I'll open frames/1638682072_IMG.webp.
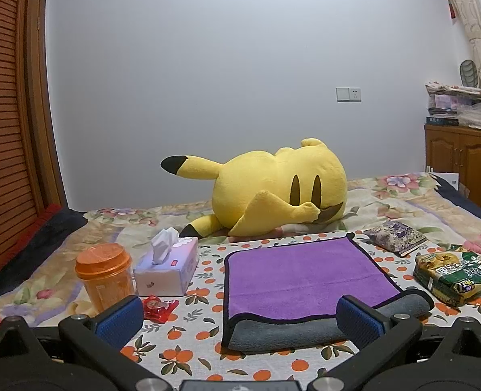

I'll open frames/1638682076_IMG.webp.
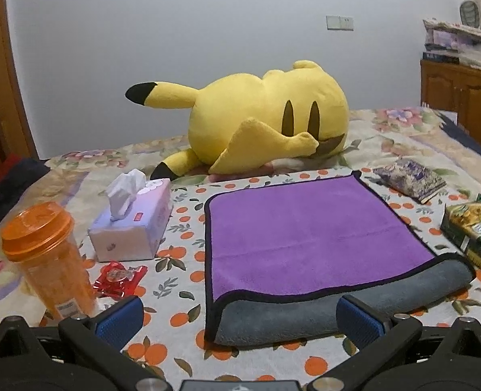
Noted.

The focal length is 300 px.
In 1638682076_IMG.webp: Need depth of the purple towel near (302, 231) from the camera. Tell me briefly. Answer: 419 mm or so.
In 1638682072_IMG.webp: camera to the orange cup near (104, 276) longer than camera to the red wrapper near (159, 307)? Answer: No.
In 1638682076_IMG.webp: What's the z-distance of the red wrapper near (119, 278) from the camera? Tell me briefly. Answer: Its depth is about 344 mm.
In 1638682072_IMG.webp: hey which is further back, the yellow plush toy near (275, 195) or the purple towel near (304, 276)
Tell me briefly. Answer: The yellow plush toy is deeper.
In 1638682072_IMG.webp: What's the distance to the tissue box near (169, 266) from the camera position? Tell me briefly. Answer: That's 512 mm.
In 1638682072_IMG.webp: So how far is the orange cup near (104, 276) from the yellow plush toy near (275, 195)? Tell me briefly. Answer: Around 474 mm.
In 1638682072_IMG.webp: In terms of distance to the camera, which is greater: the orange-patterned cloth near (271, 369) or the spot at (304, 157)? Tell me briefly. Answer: It would be the spot at (304, 157).
